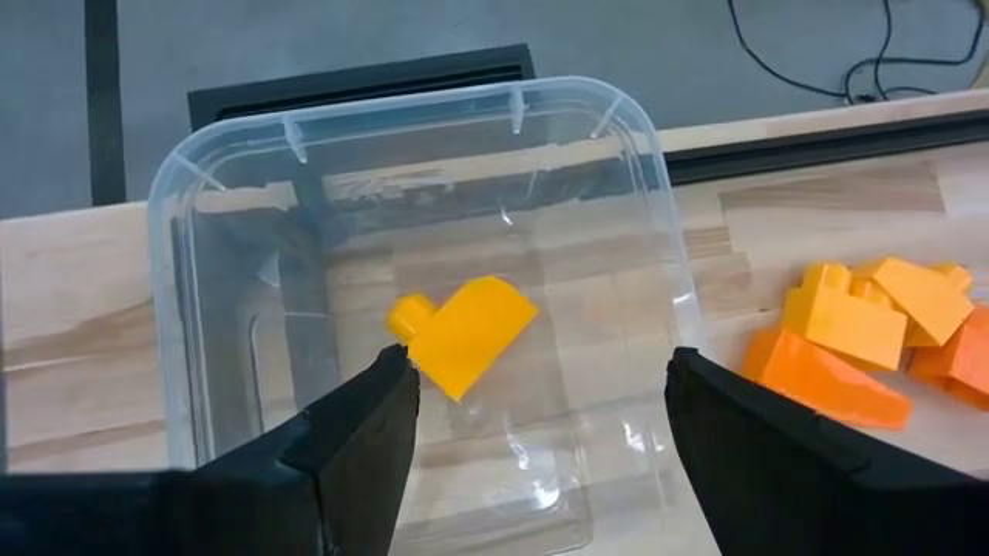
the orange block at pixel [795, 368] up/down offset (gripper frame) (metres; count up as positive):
-0.099
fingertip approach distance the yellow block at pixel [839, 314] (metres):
0.194
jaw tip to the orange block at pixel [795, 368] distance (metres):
0.264
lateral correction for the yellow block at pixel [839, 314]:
right
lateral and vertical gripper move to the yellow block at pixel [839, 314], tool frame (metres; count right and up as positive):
[0.206, -0.071]
